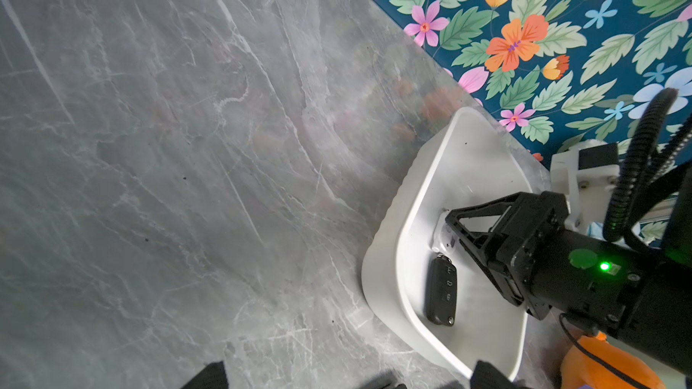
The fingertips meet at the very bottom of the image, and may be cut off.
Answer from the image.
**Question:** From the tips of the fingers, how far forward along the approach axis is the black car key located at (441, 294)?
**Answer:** roughly 0.141 metres

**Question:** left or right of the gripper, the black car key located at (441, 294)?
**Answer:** right

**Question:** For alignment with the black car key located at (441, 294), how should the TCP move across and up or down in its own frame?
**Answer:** right by 0.088 metres, down by 0.083 metres

